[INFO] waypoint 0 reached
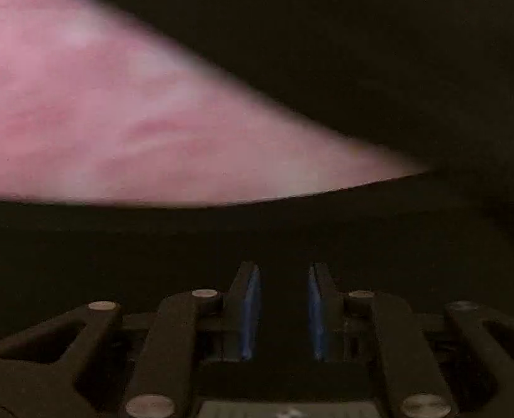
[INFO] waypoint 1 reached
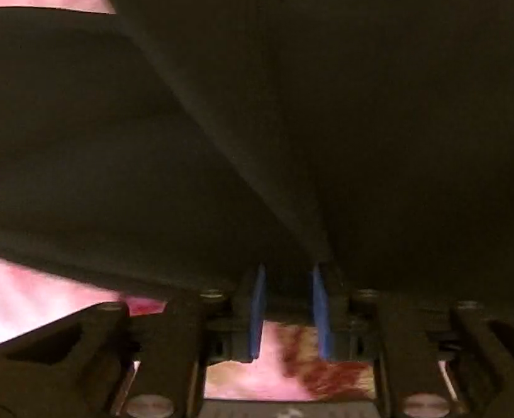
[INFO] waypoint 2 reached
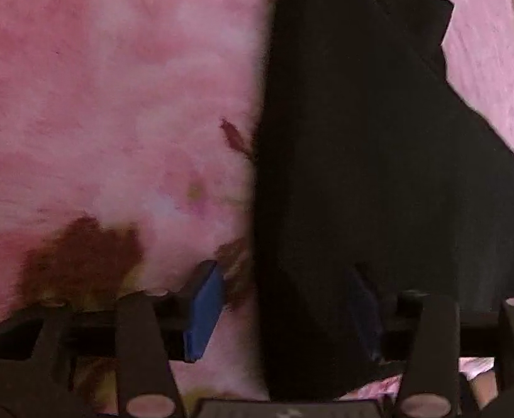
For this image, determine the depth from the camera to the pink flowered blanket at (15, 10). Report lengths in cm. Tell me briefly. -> The pink flowered blanket at (15, 10) sits about 11.6 cm away.
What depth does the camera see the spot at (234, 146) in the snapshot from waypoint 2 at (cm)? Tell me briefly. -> 18.8 cm.
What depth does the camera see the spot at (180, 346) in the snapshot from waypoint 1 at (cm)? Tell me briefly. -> I'd say 8.4 cm.
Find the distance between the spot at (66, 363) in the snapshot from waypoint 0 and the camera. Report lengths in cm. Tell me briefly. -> Looks like 7.2 cm.
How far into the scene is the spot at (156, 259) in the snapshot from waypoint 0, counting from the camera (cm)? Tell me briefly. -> Maybe 17.5 cm.
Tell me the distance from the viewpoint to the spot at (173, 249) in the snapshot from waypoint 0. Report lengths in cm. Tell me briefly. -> Roughly 17.8 cm from the viewpoint.
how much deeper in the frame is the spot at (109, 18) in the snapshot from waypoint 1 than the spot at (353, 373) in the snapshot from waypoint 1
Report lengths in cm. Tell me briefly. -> My estimate is 4.5 cm.
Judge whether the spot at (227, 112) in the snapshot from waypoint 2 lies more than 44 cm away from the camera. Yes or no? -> No.
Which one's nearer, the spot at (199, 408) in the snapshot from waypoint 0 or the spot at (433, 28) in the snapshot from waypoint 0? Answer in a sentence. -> The spot at (199, 408) in the snapshot from waypoint 0 is nearer.
